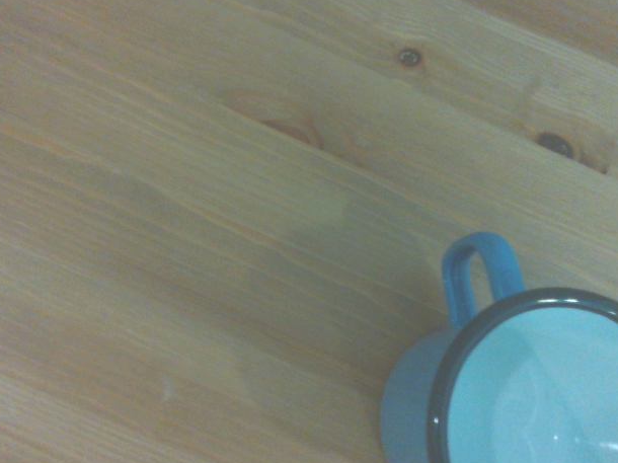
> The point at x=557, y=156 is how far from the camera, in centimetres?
29.2 centimetres or so.
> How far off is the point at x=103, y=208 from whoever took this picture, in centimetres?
About 25.7 centimetres from the camera.
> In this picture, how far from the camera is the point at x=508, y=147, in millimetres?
Its depth is about 289 millimetres.
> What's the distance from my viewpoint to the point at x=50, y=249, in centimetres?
Its depth is about 25.0 centimetres.
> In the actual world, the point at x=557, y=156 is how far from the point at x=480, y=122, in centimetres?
That's roughly 4.0 centimetres.
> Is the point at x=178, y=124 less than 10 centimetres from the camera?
no
